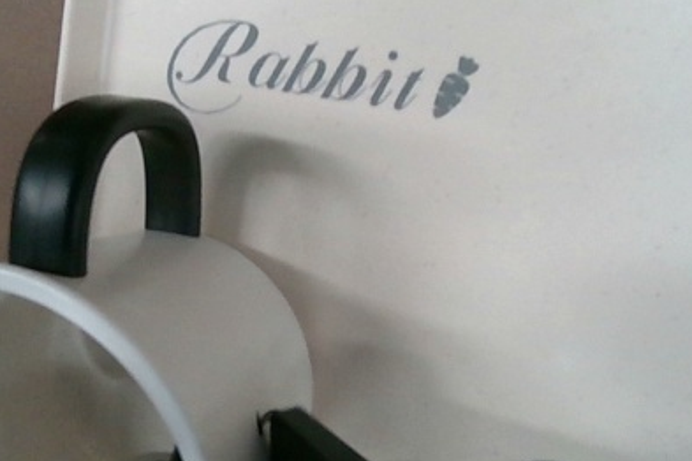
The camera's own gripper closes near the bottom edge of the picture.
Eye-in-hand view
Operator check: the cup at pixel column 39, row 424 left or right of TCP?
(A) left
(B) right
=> (A) left
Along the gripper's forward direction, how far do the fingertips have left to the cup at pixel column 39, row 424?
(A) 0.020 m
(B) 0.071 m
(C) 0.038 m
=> (A) 0.020 m
